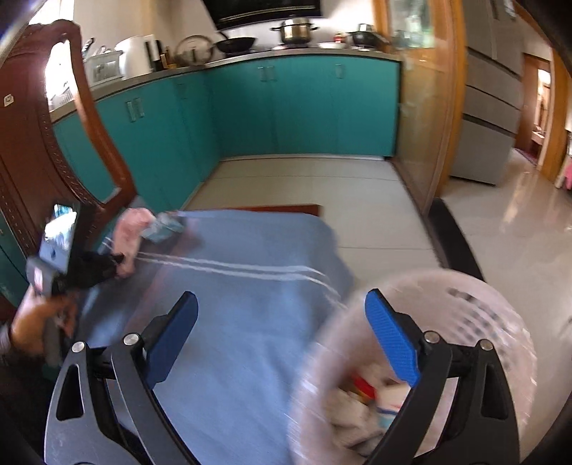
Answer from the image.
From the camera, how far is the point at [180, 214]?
40.5 centimeters
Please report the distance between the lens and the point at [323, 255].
30.1 centimeters
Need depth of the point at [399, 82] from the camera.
103.3 centimeters
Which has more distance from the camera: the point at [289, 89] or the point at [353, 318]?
The point at [289, 89]
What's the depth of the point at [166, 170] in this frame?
97.3 centimeters
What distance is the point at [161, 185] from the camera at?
94.6 centimeters
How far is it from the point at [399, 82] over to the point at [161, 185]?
153.7 centimeters
